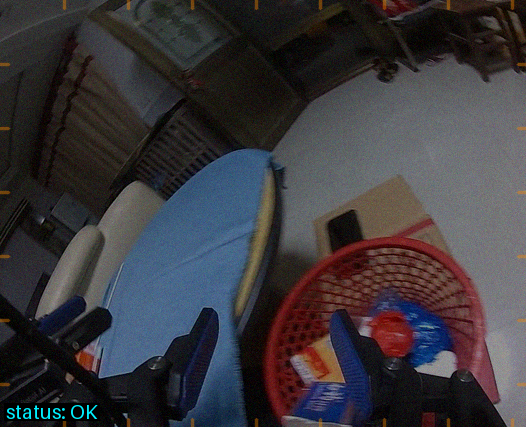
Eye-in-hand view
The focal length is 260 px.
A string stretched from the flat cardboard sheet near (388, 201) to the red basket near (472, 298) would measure 31.8cm.
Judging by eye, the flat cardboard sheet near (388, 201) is 45.9cm from the camera.
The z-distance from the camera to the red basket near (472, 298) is 16.2cm.
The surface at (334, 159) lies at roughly 150.2cm from the camera.
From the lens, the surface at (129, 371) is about 39.3cm away.
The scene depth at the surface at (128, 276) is 76.5cm.
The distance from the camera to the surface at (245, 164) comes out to 59.4cm.
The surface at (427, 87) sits 131.2cm from the camera.
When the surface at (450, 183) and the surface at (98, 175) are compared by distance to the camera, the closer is the surface at (450, 183).
